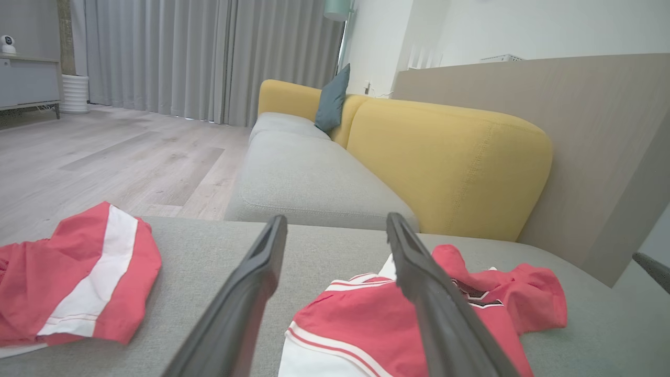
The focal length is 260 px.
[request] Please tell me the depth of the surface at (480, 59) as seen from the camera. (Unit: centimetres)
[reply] 142.5 cm
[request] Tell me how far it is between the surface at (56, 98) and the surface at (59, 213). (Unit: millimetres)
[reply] 1984 mm
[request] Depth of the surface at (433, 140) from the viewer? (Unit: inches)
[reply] 32.9 in
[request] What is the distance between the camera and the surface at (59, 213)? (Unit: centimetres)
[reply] 95.3 cm
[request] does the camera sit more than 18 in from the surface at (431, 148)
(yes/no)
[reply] yes
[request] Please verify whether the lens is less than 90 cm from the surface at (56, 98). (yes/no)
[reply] no
